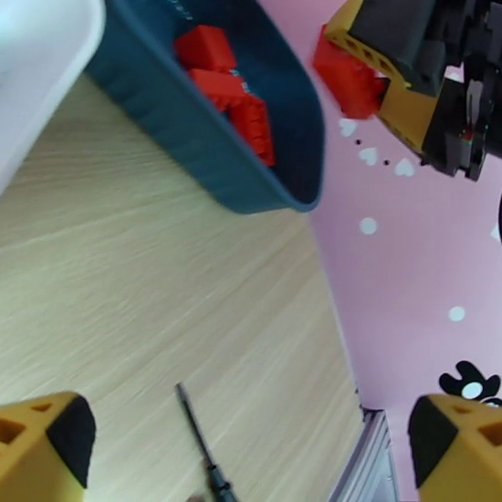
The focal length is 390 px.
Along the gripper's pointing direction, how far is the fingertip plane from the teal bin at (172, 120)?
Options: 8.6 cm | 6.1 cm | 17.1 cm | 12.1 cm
17.1 cm
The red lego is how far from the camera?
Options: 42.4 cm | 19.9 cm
19.9 cm
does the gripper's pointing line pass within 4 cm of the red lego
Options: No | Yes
No
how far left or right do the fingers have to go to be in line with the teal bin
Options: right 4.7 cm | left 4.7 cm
left 4.7 cm
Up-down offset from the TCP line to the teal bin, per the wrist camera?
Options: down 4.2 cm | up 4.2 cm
up 4.2 cm
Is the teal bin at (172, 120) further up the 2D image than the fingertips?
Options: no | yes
yes
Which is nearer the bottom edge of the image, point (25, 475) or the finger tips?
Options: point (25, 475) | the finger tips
point (25, 475)
